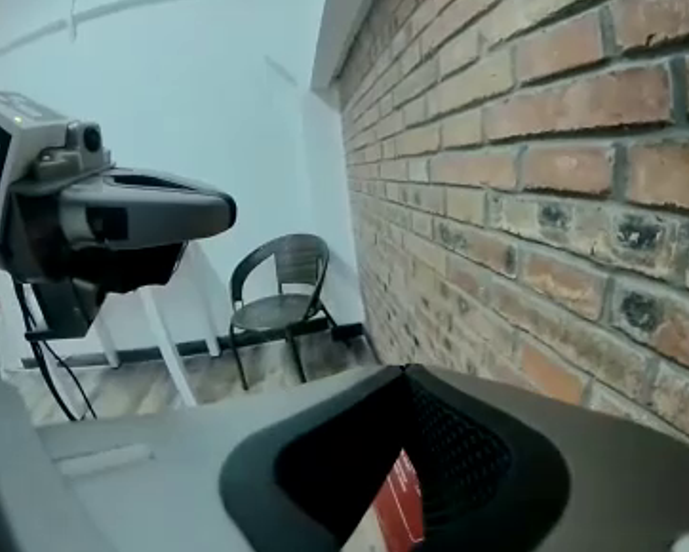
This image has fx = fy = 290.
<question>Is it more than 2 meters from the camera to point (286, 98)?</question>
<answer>nope</answer>
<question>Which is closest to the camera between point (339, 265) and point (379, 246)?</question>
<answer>Looking at point (339, 265) and point (379, 246), what sits nearer the lens is point (379, 246).</answer>
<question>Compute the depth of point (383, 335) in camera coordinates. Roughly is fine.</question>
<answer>The camera sees point (383, 335) at a depth of 1.3 meters.</answer>
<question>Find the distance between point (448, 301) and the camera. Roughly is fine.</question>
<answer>The camera depth at point (448, 301) is 0.5 meters.</answer>
